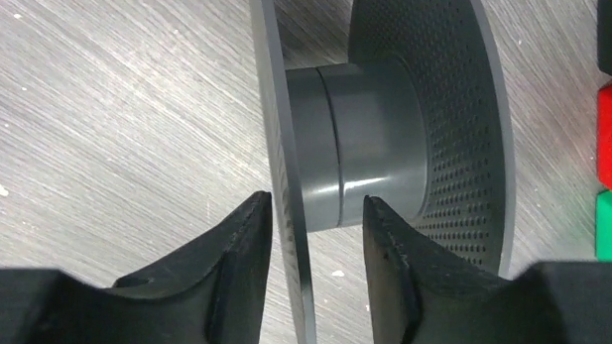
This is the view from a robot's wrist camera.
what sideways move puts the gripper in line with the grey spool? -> Right by 3.1 centimetres
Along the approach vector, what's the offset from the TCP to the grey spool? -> 4.5 centimetres
